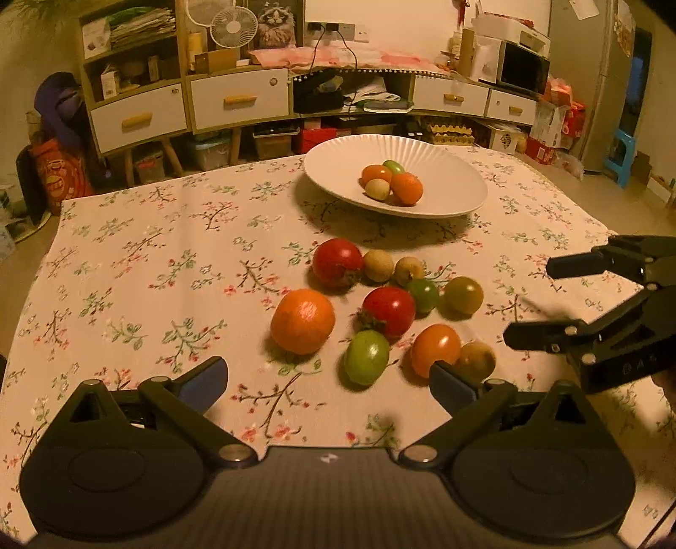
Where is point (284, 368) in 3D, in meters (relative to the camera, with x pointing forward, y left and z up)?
(0.200, 0.029, -0.051)

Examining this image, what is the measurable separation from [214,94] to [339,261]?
105.3cm

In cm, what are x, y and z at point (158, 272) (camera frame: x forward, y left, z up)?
(25.6, 15.4, 1.6)

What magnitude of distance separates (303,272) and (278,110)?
1.049 meters

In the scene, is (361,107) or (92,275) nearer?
(92,275)

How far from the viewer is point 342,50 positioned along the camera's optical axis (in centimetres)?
101.1

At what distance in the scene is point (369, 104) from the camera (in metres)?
1.124

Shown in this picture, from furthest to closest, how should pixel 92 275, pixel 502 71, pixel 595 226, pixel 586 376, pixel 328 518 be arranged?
pixel 502 71, pixel 595 226, pixel 92 275, pixel 586 376, pixel 328 518

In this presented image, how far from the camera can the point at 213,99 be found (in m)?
0.933

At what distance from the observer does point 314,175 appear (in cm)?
30.9

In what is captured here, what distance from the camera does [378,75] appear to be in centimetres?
112.5

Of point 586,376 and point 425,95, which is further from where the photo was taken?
point 425,95

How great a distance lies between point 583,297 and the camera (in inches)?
9.60

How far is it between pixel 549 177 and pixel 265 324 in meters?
1.862

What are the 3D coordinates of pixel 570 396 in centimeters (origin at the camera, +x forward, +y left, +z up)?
(6.7, -7.0, -3.1)

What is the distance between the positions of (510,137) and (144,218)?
184.9 centimetres

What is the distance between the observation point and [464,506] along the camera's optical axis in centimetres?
4.0

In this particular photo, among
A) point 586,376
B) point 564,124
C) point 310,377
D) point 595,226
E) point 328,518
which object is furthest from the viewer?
point 564,124

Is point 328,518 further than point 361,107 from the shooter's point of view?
No

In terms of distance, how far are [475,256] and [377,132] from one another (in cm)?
120.9

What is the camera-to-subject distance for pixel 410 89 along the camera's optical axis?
1.135m

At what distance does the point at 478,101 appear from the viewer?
1248 millimetres

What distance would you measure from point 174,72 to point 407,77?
952mm
